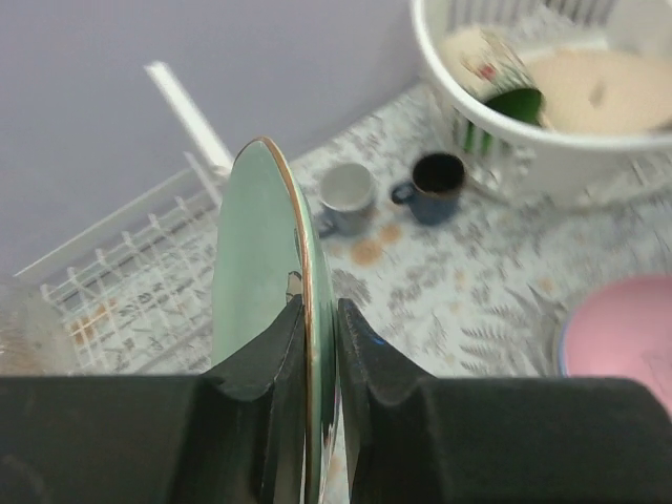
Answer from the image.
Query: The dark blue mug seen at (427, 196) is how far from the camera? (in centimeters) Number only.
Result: 46
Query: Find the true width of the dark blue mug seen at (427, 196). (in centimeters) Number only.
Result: 8
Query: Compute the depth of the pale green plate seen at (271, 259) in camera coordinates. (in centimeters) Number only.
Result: 23
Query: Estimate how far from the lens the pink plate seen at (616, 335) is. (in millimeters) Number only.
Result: 413
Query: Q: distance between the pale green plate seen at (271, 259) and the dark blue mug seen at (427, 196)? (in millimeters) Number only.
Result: 284
